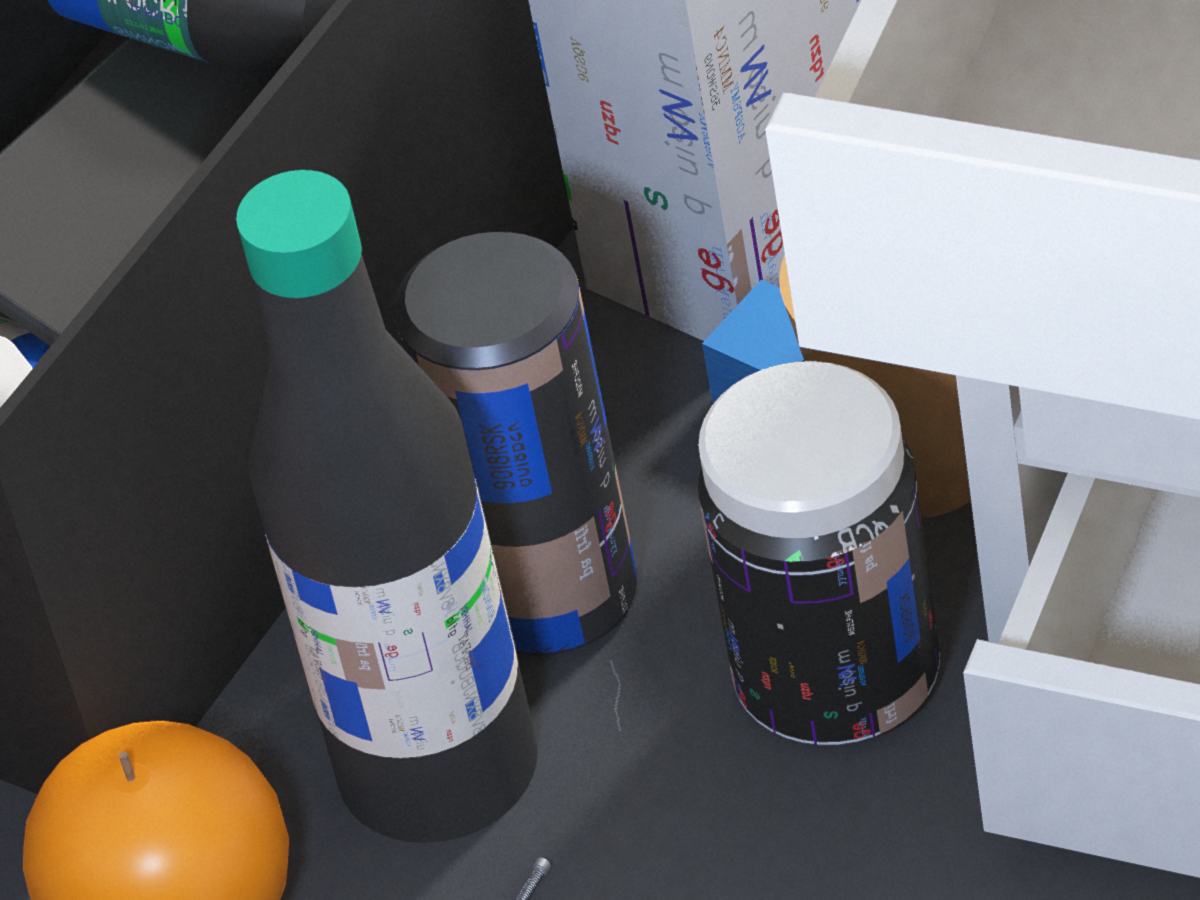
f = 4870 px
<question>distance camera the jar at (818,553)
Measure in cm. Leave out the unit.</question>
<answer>135</answer>
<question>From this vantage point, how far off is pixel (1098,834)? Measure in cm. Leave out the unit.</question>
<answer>135</answer>
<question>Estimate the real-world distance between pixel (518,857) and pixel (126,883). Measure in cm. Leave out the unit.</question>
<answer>12</answer>
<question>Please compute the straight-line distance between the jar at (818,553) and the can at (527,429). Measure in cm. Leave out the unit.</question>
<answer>9</answer>
